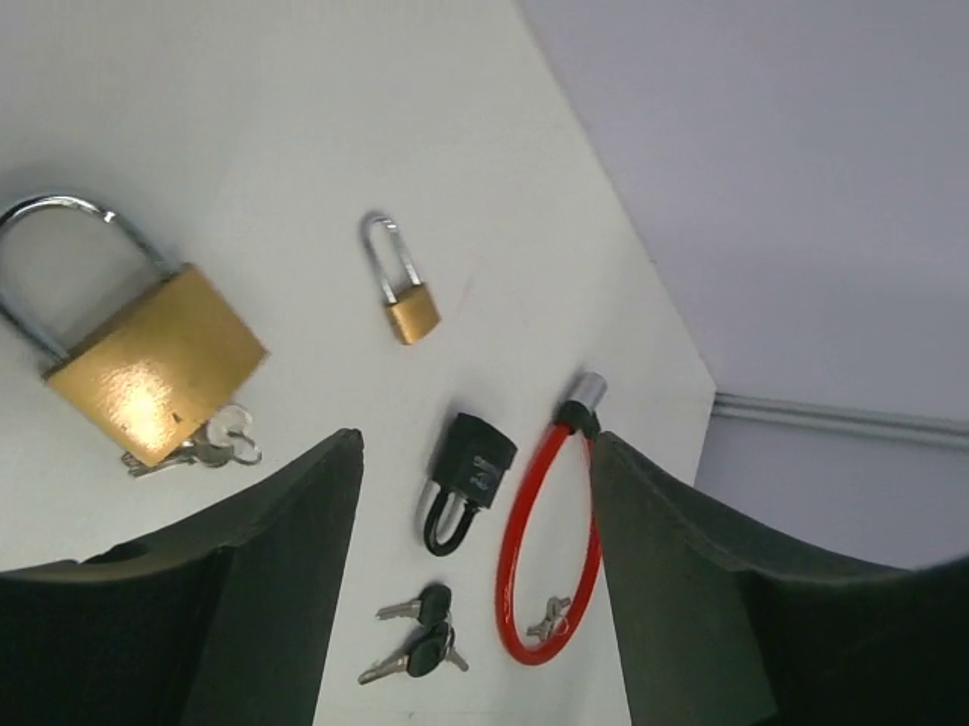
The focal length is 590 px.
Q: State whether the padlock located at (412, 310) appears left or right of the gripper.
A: left
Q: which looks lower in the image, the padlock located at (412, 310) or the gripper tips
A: the gripper tips
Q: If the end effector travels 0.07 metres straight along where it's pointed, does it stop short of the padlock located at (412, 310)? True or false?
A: true
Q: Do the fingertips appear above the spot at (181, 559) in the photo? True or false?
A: true
